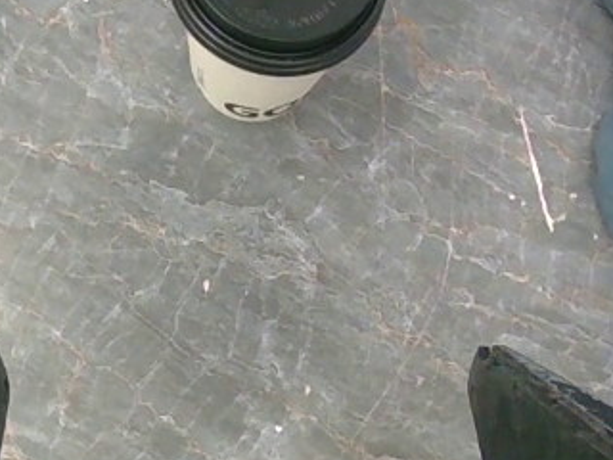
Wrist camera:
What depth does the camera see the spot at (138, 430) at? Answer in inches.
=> 15.6
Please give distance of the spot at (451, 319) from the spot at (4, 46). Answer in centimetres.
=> 27.0
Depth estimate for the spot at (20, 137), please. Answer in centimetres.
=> 41.4
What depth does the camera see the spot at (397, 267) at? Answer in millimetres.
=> 434
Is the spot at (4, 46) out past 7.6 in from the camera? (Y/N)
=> Y.
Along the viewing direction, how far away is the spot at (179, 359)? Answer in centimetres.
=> 40.6
